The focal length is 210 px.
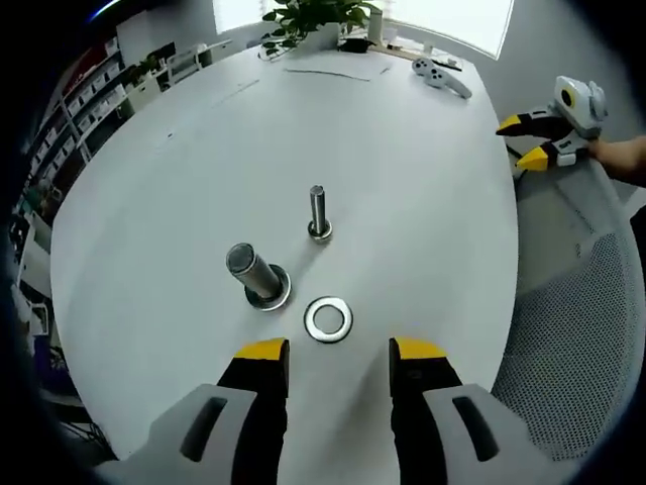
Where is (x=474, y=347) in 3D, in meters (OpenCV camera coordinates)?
(0.121, 0.088, 0.141)

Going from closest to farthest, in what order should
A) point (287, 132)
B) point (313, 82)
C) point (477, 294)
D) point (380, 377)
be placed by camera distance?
point (380, 377) → point (477, 294) → point (287, 132) → point (313, 82)

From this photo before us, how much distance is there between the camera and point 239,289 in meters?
0.162

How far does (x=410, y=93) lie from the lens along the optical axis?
0.346m

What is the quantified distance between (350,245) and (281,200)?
0.271 ft

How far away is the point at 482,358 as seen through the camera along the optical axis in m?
0.135

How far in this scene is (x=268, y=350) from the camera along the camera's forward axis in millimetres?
90

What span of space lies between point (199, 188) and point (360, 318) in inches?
9.00

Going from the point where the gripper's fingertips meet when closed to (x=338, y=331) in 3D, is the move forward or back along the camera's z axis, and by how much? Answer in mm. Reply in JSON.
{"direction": "forward", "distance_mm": 24}

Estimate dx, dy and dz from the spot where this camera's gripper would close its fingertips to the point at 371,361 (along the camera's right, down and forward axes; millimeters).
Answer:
(30, 35, 16)

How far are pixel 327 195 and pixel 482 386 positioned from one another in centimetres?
23.6

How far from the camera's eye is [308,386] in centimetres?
13.0

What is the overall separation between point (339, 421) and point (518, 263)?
0.786ft

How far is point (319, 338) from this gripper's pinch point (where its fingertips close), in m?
0.030

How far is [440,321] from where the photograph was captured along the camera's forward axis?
0.501 feet

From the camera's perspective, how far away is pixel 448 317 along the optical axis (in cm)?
15.4

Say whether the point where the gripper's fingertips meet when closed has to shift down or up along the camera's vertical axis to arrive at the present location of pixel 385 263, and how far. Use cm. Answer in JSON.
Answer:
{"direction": "up", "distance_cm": 3.6}

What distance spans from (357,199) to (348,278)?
80 mm

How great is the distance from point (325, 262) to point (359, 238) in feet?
0.120

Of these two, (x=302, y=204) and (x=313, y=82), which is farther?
(x=313, y=82)

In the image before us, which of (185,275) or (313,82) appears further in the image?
(313,82)

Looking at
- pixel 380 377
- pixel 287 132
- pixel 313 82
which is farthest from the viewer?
pixel 313 82

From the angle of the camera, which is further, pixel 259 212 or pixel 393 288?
pixel 259 212

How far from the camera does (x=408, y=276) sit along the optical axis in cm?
17.1

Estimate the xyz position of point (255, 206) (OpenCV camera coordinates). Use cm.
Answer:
(-7.9, -3.9, 20.0)

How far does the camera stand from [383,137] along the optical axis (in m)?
0.256

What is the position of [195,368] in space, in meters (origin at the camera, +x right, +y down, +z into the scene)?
(-0.117, 0.103, 0.128)
